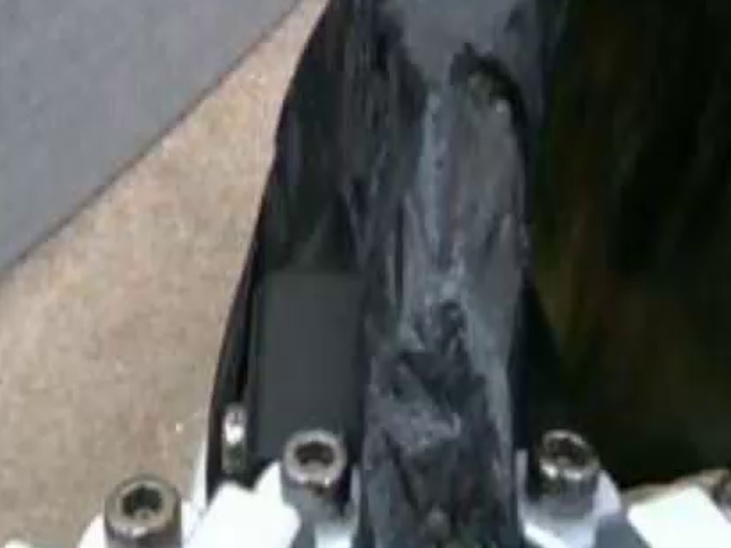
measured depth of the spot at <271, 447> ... 10.0 cm
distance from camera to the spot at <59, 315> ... 50.0 cm
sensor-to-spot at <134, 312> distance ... 50.7 cm
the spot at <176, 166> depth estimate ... 56.1 cm
